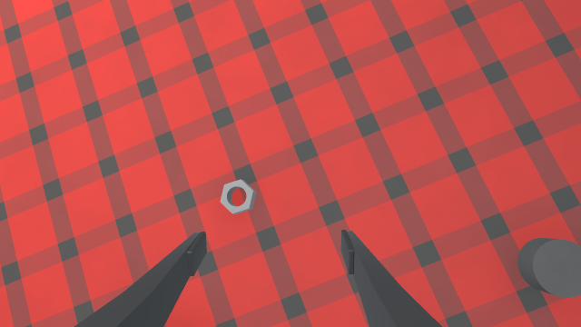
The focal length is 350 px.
If I'm looking through this camera, how far away is the spot at 516,297? Answer in mm.
Answer: 268 mm.
Along the viewing direction, how far away is the cap at 552,266? Answer in mm.
Answer: 249 mm.
What distance separates the spot at 61,197 from the camera? Answer in mm.
Answer: 323 mm.
What distance separates the nut at 231,190 from the cap at 552,266? Answer in mm.
Answer: 249 mm.
Work out how far the nut at 231,190 is from the camera's viewpoint. Answer in mm.
Answer: 297 mm.
